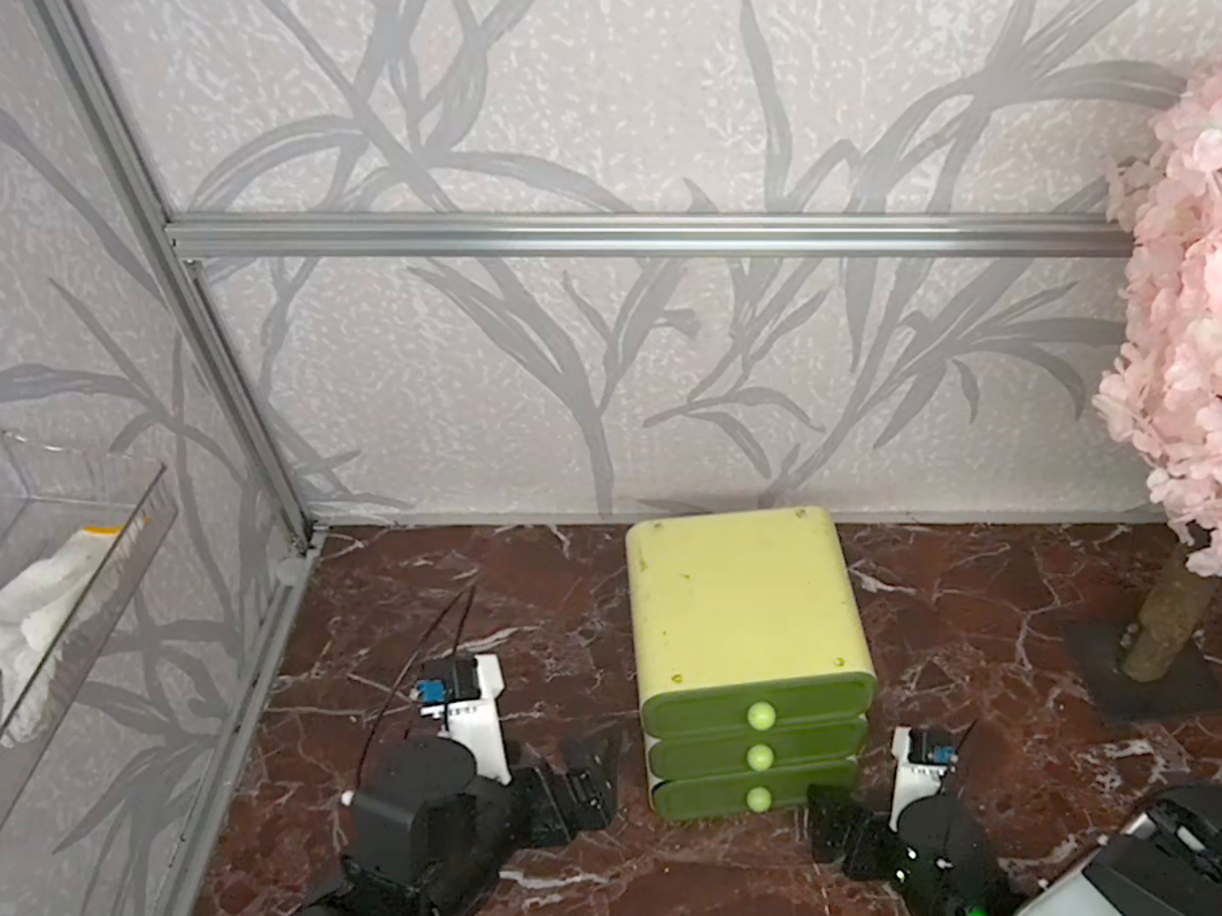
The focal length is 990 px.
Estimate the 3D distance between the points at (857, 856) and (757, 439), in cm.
53.7
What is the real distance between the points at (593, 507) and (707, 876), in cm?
52.6
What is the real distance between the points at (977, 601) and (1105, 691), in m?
0.17
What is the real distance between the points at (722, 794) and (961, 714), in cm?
28.9
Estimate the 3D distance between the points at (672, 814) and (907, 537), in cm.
48.0
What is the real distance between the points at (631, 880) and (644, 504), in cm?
50.8
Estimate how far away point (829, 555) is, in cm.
90.9
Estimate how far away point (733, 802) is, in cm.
94.4
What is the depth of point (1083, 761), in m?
1.02
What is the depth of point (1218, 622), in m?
1.14
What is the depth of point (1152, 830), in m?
0.59
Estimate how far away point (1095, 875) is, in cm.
55.3
